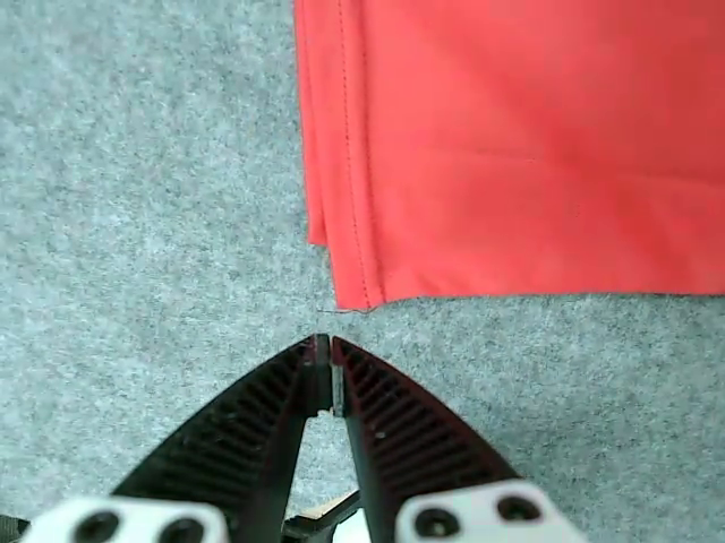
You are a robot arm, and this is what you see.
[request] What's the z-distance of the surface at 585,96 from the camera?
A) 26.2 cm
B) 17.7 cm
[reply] B
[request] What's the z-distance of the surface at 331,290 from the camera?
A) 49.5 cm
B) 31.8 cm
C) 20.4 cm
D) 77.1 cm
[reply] C
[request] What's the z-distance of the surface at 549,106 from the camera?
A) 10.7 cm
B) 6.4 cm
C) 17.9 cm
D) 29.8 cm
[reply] C
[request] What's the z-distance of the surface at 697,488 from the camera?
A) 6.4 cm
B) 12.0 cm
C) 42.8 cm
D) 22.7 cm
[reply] D
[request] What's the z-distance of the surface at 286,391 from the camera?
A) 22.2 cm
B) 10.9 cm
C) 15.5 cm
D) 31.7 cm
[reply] B
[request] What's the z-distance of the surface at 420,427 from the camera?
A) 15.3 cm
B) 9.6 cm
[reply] B
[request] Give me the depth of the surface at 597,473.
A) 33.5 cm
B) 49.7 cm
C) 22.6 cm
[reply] C
